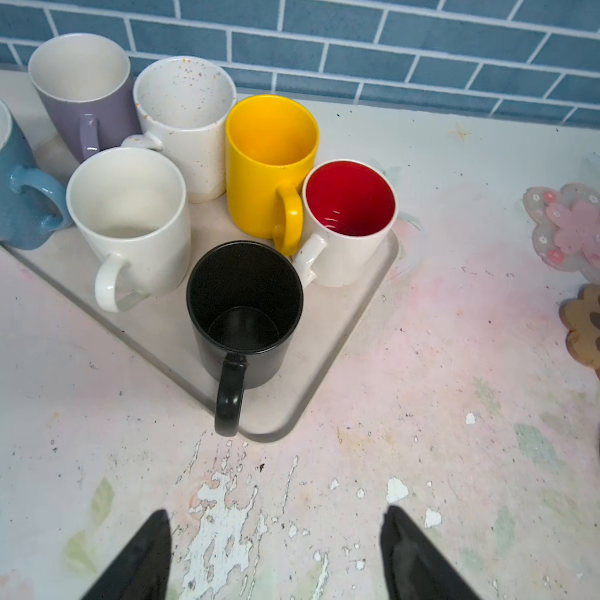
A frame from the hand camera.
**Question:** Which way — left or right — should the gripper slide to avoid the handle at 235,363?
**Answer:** Right

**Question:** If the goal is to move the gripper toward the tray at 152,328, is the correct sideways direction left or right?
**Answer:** Left

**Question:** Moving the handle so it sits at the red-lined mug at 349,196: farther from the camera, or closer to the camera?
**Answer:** Farther

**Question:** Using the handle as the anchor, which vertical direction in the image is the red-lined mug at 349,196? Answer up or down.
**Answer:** Up

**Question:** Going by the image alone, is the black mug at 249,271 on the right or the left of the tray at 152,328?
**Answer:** Right

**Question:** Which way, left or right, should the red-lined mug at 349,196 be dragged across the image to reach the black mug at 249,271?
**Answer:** Left

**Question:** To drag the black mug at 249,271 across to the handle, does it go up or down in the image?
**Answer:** Down

